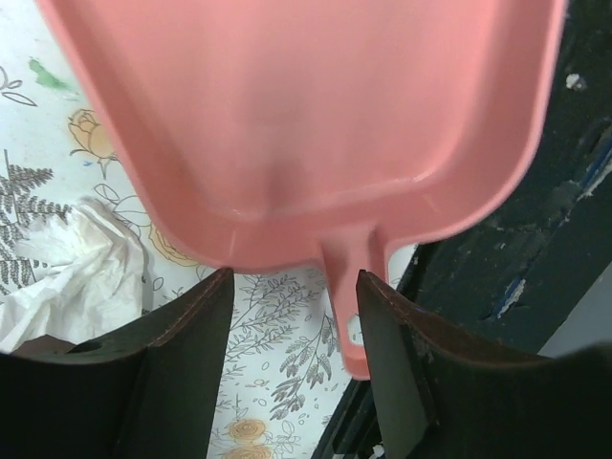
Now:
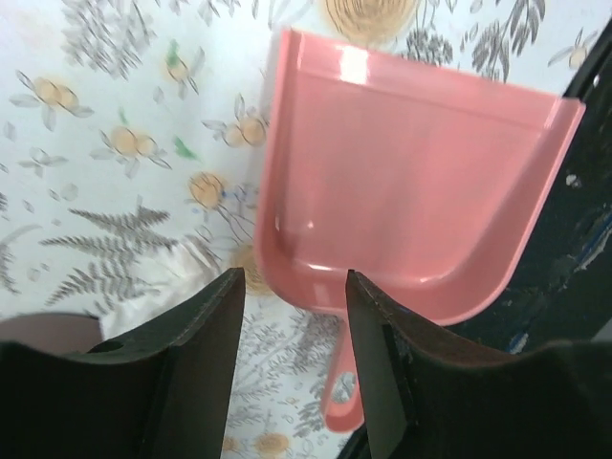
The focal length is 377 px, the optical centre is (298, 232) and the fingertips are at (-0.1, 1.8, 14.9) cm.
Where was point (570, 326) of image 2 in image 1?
[574, 265]
